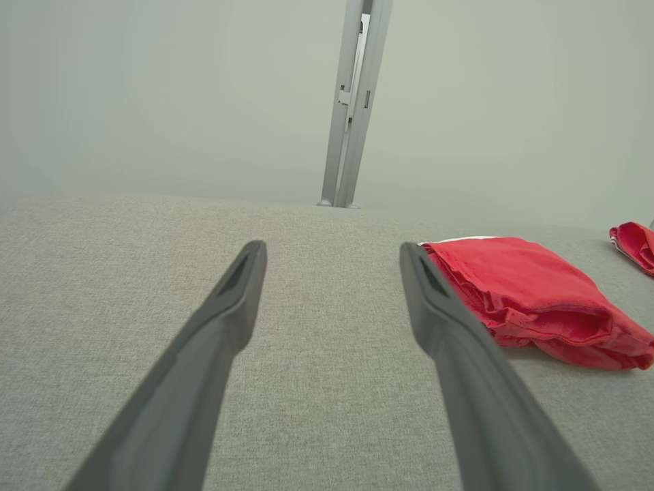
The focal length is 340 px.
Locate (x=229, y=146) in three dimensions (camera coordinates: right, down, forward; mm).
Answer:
(-215, -220, 723)

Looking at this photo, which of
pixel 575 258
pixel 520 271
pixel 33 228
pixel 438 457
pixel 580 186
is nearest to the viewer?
pixel 438 457

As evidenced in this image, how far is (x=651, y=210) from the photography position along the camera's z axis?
951 mm

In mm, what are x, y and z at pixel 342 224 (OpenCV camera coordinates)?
(20, -29, 433)

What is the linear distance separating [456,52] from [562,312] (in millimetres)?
615

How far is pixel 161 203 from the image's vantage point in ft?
1.399

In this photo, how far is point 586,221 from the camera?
3.094 ft

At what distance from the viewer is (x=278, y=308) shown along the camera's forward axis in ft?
0.927

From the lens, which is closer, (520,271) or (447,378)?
(447,378)

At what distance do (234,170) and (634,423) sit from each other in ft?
2.431

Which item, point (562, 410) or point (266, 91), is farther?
point (266, 91)

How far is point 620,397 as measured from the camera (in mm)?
257

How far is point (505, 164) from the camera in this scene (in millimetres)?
814

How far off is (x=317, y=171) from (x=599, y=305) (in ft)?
2.047

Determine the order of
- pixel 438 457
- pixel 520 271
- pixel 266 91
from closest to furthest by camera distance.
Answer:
1. pixel 438 457
2. pixel 520 271
3. pixel 266 91

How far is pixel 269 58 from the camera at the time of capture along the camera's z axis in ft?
2.105

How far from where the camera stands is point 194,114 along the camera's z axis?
0.681m

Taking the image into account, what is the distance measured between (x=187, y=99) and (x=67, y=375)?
0.605 metres

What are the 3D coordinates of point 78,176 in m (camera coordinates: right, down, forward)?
(-0.555, -0.155, 0.718)

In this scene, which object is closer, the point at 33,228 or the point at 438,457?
the point at 438,457

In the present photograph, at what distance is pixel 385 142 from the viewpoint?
749 millimetres

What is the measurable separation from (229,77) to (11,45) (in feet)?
1.338

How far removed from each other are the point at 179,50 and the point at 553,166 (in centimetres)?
90.3
